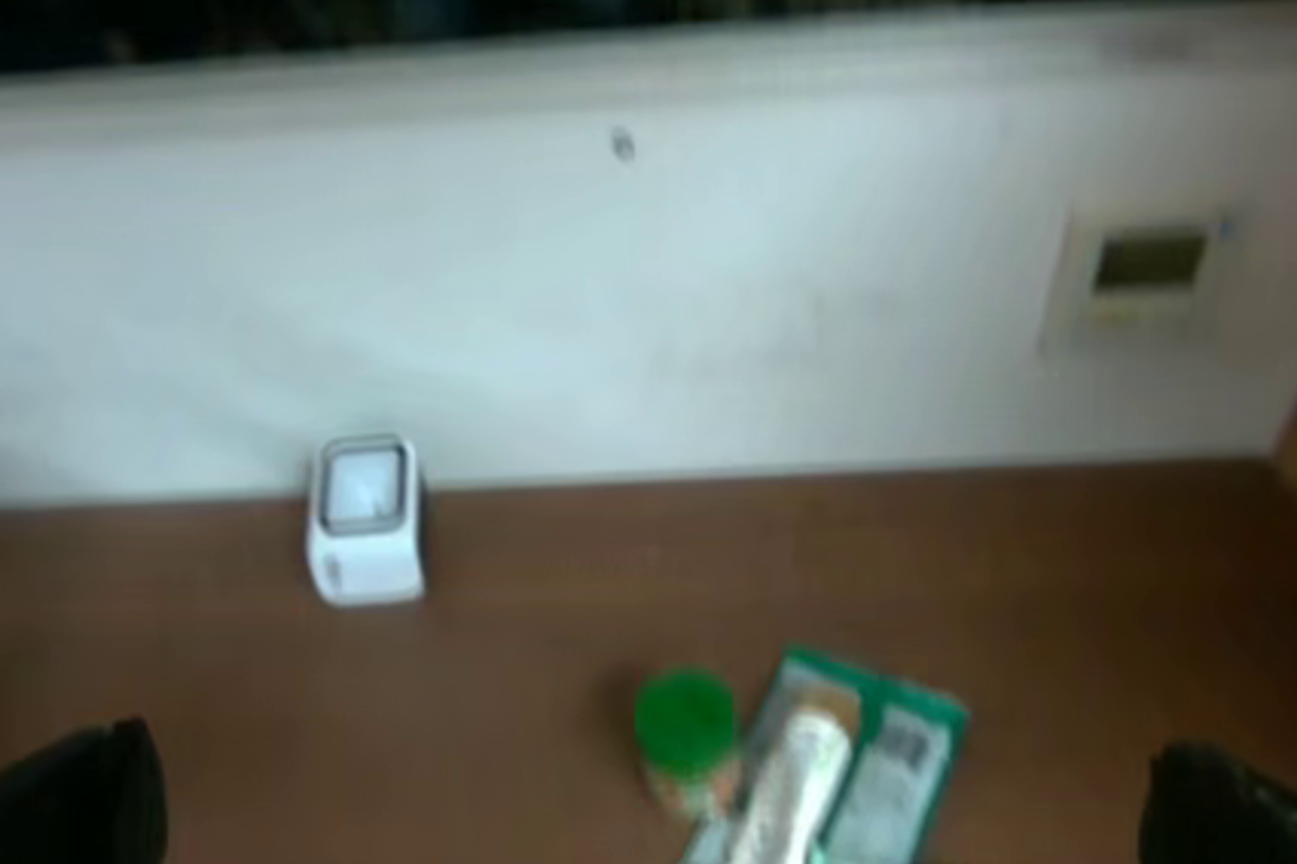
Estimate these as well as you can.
### Which of the image's two halves, right or left, should you print if you want the green packet at pixel (910, 718) out of the print?
left

### If the frame were rotated by two half-turns, where would the jar sit relative to the green packet at pixel (910, 718), left or right?
left

